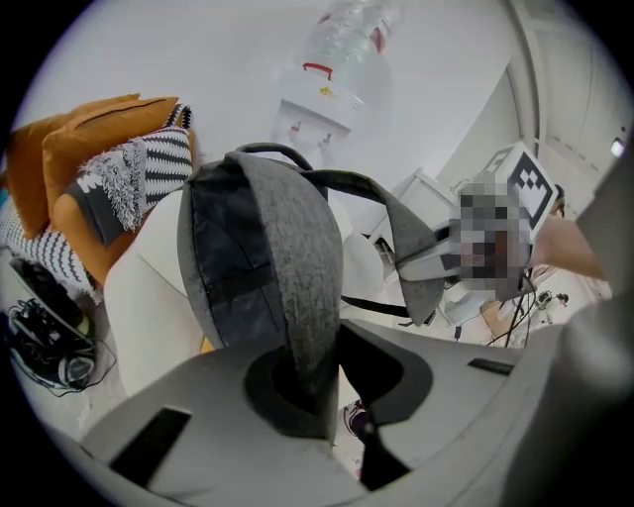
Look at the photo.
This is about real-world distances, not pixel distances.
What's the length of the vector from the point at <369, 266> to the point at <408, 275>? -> around 39.3cm
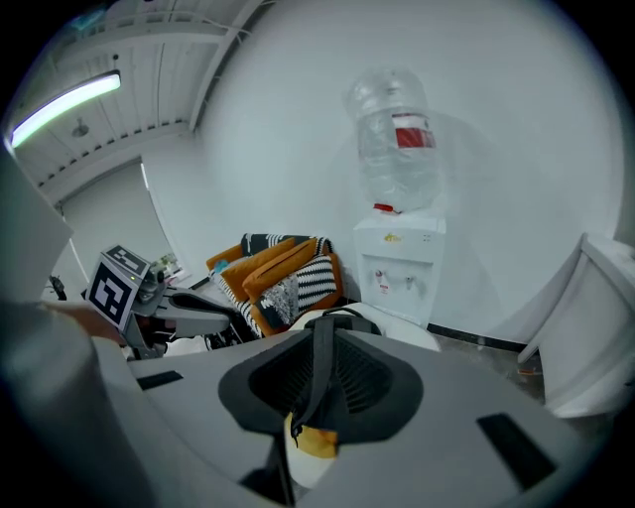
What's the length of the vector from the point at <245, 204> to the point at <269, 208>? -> around 51.5cm
